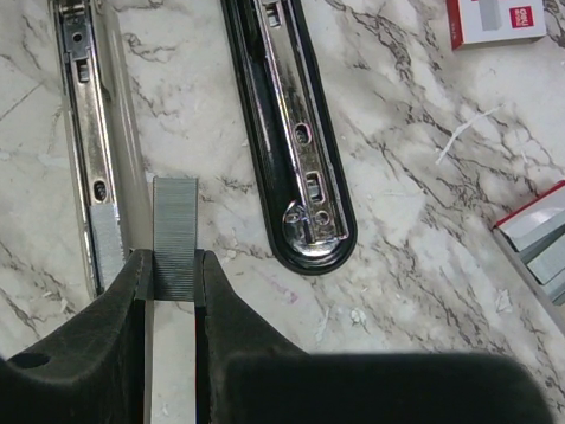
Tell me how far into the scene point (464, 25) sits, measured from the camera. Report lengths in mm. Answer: 254 mm
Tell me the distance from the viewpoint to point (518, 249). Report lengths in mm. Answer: 256 mm
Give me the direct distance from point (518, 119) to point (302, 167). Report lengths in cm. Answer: 11.5 cm
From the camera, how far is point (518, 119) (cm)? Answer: 26.7 cm
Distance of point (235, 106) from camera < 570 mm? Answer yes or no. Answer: yes
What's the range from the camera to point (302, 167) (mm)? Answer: 226 mm
